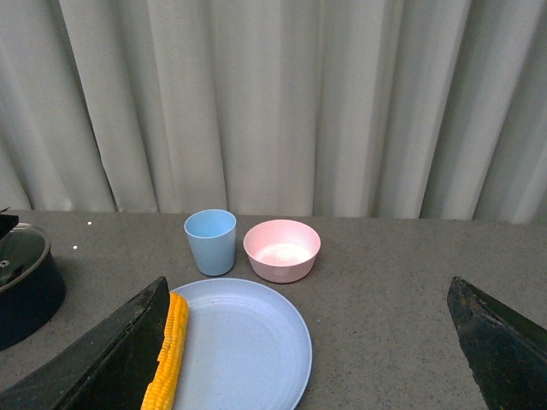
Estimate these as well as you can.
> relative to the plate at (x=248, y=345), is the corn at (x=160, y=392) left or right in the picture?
left
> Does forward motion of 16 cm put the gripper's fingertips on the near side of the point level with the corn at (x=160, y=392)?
no
